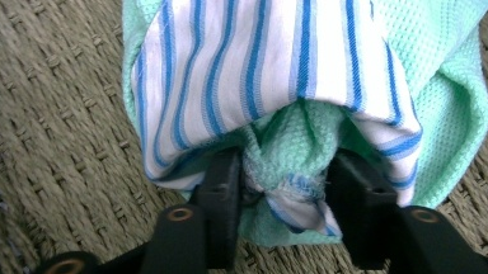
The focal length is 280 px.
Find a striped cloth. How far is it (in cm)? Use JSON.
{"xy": [264, 65], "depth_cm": 8.5}
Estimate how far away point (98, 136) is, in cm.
12.8
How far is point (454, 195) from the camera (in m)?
0.14
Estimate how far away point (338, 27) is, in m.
0.07
